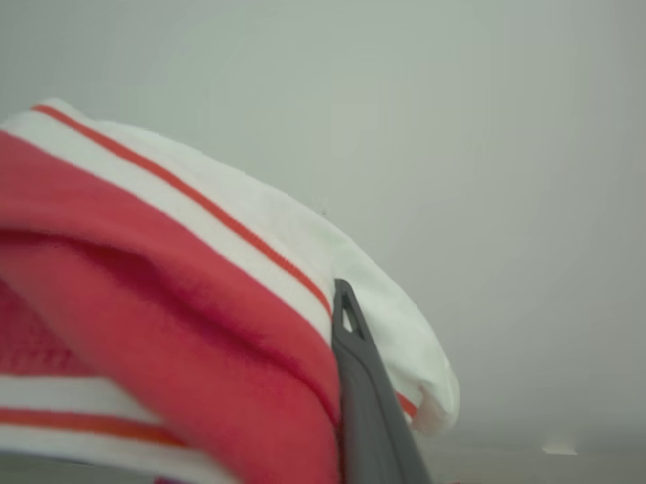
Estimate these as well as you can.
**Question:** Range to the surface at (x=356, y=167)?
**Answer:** 52.2 cm

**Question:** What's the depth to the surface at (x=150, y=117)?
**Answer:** 52.0 cm

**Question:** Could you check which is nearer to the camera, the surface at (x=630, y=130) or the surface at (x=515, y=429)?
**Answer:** the surface at (x=630, y=130)

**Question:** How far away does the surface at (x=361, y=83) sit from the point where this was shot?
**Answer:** 50.3 cm

